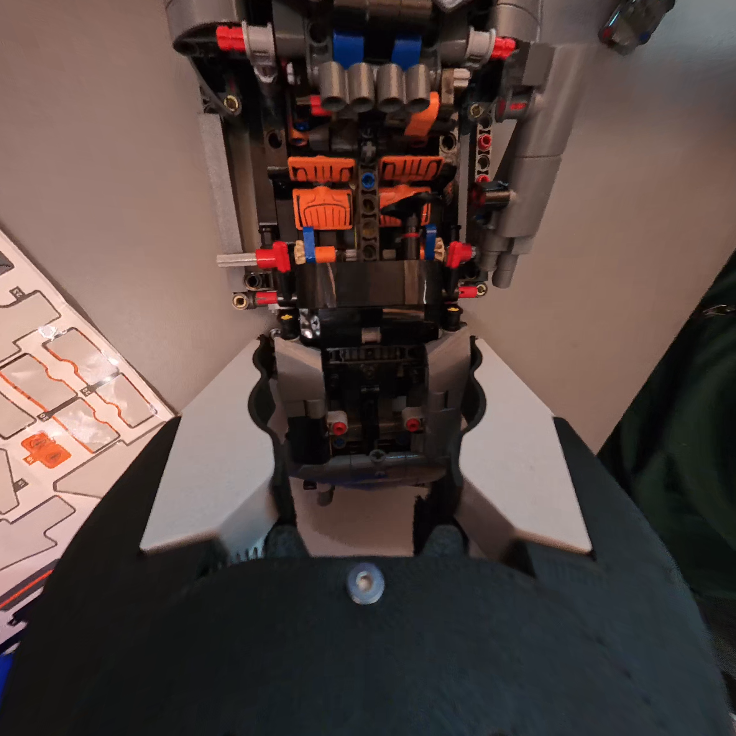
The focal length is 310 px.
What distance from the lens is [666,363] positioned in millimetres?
264

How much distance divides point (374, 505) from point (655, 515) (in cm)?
27.4

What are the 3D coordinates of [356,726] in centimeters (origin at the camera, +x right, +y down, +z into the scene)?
(-0.1, 4.3, 3.7)

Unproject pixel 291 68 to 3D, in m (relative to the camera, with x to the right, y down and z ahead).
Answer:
(-0.023, -0.089, 0.091)

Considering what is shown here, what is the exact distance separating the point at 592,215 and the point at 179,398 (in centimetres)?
27.2

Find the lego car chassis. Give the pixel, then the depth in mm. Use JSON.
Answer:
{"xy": [368, 207], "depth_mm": 115}

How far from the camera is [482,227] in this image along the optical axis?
11.4 cm

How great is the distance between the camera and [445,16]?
8.6 centimetres

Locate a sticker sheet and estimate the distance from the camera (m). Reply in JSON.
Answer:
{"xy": [56, 398], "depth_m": 0.132}

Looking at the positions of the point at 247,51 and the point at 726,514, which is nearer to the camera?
the point at 247,51

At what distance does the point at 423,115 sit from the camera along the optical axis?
0.321ft

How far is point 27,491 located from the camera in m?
0.135

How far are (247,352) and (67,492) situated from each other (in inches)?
4.45

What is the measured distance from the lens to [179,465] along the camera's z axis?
73mm

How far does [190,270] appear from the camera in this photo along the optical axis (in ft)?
0.451

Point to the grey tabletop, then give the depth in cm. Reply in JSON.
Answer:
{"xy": [119, 179], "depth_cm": 12.3}

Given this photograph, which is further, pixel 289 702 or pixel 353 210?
pixel 353 210

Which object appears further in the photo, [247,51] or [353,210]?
[353,210]

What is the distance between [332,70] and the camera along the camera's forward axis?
0.083 meters

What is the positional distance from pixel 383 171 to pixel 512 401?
0.092m
